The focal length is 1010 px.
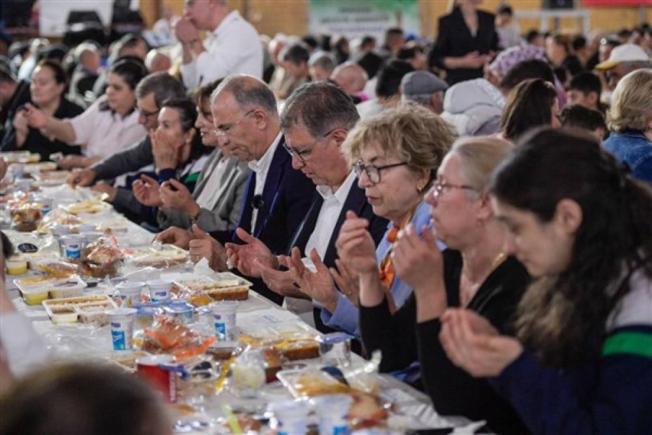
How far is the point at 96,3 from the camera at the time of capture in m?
15.3

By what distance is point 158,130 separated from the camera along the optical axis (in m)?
5.13

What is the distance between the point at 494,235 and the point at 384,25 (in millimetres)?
14464

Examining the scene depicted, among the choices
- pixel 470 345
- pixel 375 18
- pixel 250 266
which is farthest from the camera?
pixel 375 18

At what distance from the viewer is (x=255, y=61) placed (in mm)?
6605

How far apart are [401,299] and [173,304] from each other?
632mm

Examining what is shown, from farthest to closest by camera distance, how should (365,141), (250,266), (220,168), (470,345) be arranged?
(220,168), (250,266), (365,141), (470,345)

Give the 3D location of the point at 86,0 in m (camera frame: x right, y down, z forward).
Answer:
(-3.67, -3.33, 15.41)

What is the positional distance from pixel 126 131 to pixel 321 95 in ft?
12.3

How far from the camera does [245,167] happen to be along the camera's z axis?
14.7 ft

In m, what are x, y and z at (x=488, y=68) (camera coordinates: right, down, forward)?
(1.11, -1.01, 6.84)

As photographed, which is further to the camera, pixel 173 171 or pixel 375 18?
pixel 375 18

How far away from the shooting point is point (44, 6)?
15.4 metres

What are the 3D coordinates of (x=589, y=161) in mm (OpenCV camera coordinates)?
(489, -104, 1865)

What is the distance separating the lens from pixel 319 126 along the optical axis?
11.3ft

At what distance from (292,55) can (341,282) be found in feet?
21.4

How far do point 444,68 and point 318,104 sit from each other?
16.2ft

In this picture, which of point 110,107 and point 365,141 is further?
point 110,107

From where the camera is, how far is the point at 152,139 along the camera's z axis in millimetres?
5156

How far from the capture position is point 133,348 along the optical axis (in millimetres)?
2568

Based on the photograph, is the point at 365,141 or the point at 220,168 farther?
the point at 220,168

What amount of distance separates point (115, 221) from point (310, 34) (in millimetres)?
11459

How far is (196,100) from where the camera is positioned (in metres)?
4.82
